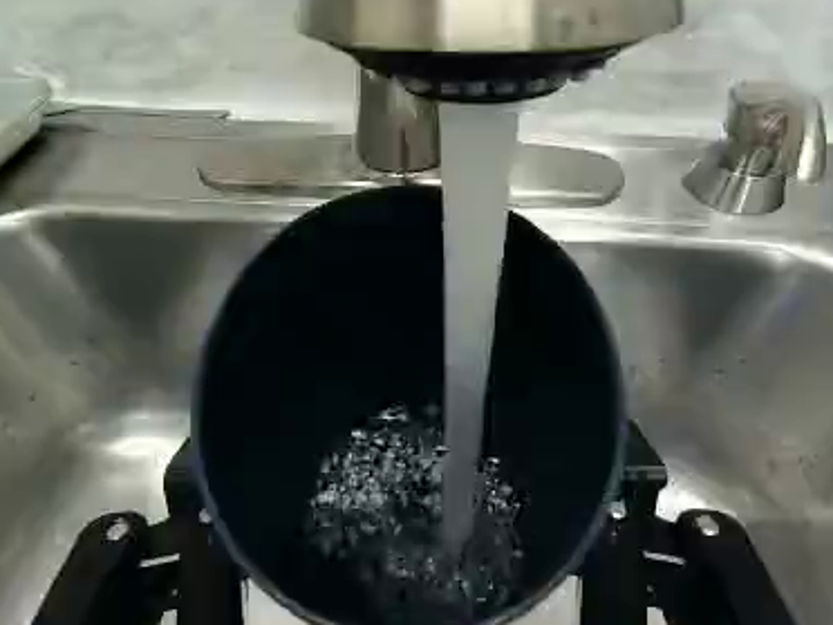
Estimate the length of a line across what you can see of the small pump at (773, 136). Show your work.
Actual size ≈ 6.9 cm
Edges: (732, 214), (799, 88)
Size in the image = √((799 − 732)² + (214 − 88)²) = 143 px
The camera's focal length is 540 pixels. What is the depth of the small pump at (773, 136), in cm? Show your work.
Depth = focal length × actual size / size in the image = 540 × 6.9 / 143 = 26.1 cm
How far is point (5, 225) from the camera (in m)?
0.32
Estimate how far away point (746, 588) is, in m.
0.10
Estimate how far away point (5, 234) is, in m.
0.32
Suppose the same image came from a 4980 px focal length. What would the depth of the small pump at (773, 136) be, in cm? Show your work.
Depth = focal length × actual size / size in the image = 4980 × 6.9 / 143 = 240.3 cm
